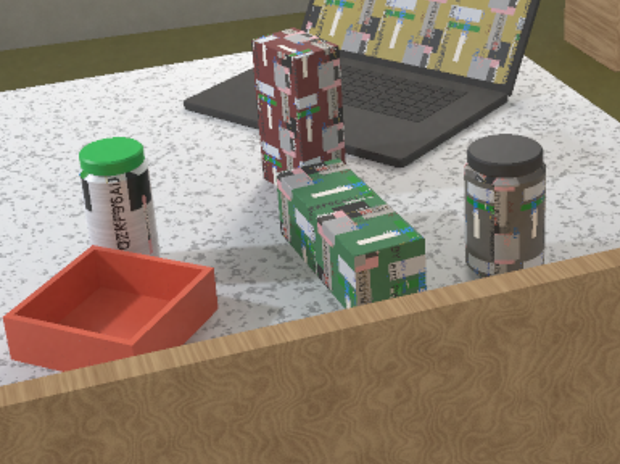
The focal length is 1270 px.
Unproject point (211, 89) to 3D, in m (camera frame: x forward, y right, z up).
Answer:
(1.692, -0.131, 0.190)

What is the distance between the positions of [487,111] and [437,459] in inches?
33.73

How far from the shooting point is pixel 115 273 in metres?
1.24

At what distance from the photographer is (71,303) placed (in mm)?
1222

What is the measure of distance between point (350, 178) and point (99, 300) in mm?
277

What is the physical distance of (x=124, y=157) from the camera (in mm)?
1211

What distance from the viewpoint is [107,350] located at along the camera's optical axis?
1.10m

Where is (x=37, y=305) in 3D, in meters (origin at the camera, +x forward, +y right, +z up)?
(1.174, -0.250, -0.067)

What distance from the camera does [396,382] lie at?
2.466 feet

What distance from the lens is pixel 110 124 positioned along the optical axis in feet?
5.37

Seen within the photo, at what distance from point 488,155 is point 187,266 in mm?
302

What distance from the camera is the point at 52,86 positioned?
1774 mm

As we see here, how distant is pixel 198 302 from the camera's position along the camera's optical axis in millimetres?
1179

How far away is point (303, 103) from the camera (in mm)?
1350

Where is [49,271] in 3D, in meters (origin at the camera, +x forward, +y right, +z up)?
(1.303, -0.266, -0.040)

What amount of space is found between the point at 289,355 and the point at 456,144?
83.5 cm
